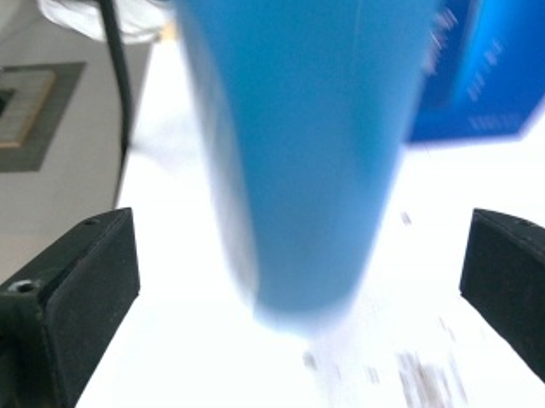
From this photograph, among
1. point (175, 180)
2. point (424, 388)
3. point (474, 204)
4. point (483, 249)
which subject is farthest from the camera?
point (175, 180)

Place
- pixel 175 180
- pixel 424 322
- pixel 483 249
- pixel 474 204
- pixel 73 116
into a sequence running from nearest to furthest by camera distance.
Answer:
pixel 483 249 → pixel 424 322 → pixel 474 204 → pixel 175 180 → pixel 73 116

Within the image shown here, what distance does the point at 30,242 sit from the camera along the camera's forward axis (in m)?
1.110

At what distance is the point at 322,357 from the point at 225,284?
0.090m

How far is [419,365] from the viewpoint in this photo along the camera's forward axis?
0.256 metres

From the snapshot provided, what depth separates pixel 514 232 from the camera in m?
0.083

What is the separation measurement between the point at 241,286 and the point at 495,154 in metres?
0.266

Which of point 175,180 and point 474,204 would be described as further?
point 175,180

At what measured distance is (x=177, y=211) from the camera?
0.337 m

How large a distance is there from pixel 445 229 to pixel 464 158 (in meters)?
0.084

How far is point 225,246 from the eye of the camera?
1.032 feet

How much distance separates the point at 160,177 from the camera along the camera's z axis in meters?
0.362

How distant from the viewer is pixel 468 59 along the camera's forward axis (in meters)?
0.284

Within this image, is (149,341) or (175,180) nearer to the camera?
(149,341)

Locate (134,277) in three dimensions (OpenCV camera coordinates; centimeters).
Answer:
(-3.6, 1.9, 9.8)

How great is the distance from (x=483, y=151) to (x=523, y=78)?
7.4 cm

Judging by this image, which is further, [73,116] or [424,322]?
[73,116]

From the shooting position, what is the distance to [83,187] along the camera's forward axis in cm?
122.2

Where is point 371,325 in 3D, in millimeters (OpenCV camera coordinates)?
(71, 88, 272)

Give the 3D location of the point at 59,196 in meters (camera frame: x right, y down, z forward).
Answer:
(-0.694, -0.025, 1.205)

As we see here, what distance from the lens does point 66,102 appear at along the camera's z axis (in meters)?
1.459

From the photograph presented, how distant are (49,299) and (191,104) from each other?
0.384 meters

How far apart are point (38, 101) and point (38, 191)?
0.447m
